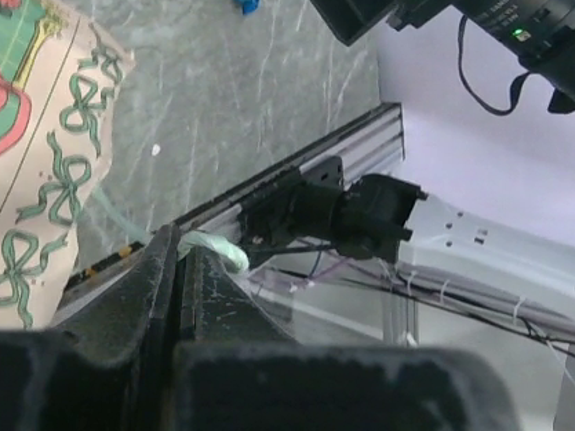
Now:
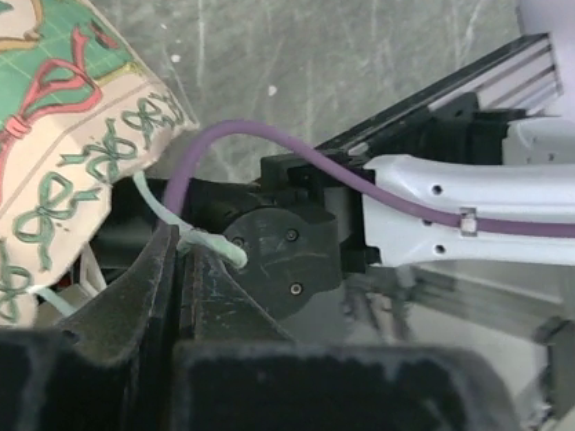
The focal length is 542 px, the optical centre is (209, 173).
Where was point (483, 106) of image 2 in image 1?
[344, 169]
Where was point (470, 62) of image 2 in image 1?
[338, 127]
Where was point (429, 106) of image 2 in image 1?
[299, 169]
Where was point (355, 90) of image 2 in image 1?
[236, 151]
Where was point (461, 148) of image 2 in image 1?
[328, 218]
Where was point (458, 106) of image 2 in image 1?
[324, 169]
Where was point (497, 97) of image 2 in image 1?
[355, 160]
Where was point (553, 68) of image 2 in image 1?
[401, 135]
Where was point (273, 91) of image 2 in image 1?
[157, 151]
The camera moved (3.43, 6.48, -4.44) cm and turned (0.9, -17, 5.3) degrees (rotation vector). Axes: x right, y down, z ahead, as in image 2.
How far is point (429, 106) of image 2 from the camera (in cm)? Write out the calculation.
Same point in image 1: (299, 169)
Lens distortion: small
With the camera's turn undone = (299, 169) rotated by (-0.9, 17, -5.3) degrees = (478, 160)
Disparity in y = 160 - 106 = 54 px
Pixels from centre = 160 - 173 = -13 px
Depth = (focal length × move down - pixels from centre × move ahead) / disparity = (542 × 6.48 - (-13) × (-4.44)) / 54 = (3512.16 - 57.72) / 54 = 3454.44 / 54 = 64.0 cm
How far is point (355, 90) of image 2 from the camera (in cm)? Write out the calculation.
Same point in image 1: (236, 151)
Lens distortion: small
With the camera's turn undone = (236, 151) rotated by (-0.9, 17, -5.3) degrees = (402, 148)
Disparity in y = 148 - 90 = 58 px
Pixels from centre = 148 - 173 = -25 px
Depth = (focal length × move down - pixels from centre × move ahead) / disparity = (542 × 6.48 - (-25) × (-4.44)) / 58 = (3512.16 - 111) / 58 = 3401.16 / 58 = 58.6 cm
